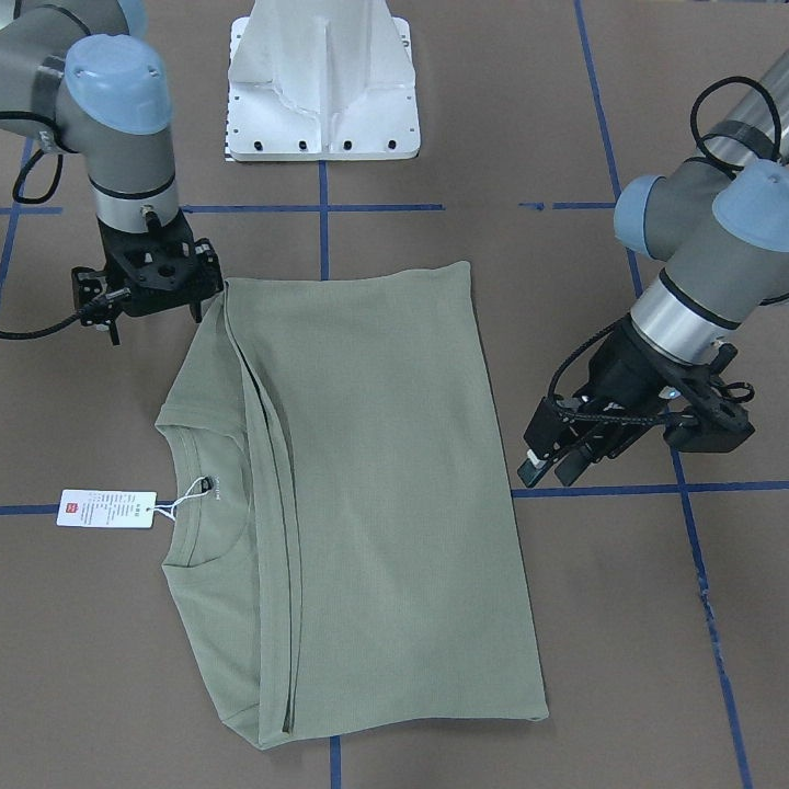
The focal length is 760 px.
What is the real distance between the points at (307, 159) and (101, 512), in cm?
53.3
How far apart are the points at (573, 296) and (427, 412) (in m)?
0.256
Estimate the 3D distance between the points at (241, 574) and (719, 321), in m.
0.518
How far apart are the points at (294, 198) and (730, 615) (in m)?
0.724
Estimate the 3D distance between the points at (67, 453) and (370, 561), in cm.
36.0
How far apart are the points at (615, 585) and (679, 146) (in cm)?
64.0
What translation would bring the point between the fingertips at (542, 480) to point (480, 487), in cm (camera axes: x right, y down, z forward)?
-4.7, 1.8, 10.1
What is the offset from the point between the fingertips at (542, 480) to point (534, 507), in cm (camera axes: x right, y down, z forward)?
1.4, 4.2, 11.0
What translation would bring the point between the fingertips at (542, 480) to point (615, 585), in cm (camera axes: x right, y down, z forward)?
9.4, 12.1, 7.8
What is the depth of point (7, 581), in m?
0.782
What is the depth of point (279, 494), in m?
0.818
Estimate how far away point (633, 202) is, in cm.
73.1
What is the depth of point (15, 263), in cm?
94.0
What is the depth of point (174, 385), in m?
0.880
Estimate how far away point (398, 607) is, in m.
0.774
